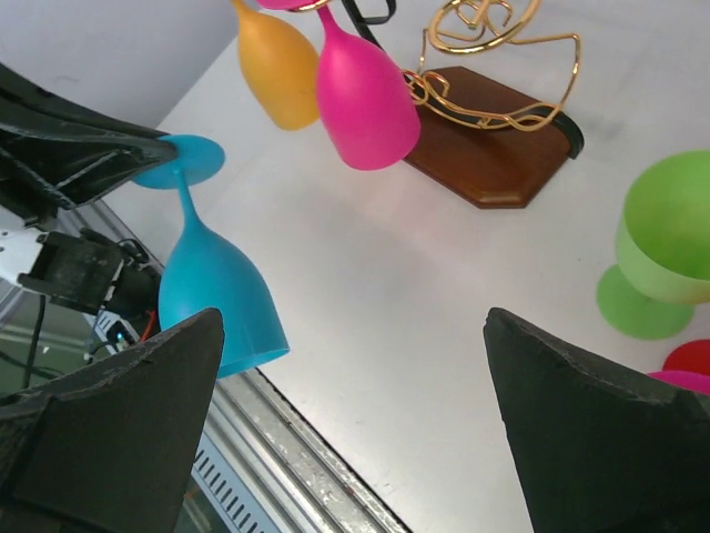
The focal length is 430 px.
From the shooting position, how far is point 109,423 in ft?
0.26

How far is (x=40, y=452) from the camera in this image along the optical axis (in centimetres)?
6.2

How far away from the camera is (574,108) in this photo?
1.559ft

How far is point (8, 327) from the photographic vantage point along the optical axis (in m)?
0.72

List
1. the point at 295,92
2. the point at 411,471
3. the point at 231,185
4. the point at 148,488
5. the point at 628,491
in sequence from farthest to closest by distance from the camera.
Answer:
the point at 231,185 → the point at 295,92 → the point at 411,471 → the point at 148,488 → the point at 628,491

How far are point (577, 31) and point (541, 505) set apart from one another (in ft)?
1.87

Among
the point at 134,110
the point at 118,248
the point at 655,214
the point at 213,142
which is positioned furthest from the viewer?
the point at 134,110

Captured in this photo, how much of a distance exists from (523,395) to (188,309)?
0.22 metres

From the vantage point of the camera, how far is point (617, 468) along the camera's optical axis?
7.5cm

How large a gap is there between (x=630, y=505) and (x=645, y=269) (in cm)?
22.5

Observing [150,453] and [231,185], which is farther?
[231,185]

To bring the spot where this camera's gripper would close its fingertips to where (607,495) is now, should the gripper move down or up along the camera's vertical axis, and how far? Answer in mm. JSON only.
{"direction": "down", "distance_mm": 25}

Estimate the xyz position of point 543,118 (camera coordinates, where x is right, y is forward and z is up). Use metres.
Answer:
(0.163, 0.381, 0.131)

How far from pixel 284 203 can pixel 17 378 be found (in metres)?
0.54

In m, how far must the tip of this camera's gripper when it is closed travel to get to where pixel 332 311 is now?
0.34

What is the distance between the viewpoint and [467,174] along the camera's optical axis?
0.47m

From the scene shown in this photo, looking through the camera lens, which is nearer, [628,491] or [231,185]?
[628,491]

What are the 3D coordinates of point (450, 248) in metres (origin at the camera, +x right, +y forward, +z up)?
(0.099, 0.465, 0.019)

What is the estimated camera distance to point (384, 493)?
399 millimetres

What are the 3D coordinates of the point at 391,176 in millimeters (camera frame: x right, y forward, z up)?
(39, 524, 109)

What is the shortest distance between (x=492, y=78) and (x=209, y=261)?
1.381 ft

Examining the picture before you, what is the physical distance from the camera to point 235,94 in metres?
0.68

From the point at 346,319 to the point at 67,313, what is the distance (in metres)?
0.47

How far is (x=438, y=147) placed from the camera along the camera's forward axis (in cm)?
50.2

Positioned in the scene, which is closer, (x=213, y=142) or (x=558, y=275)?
(x=213, y=142)

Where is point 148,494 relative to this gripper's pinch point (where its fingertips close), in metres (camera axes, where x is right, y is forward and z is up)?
(-0.044, -0.056, -0.033)

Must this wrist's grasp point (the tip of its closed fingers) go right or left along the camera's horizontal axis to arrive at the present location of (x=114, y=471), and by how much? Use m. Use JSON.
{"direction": "left", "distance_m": 0.044}
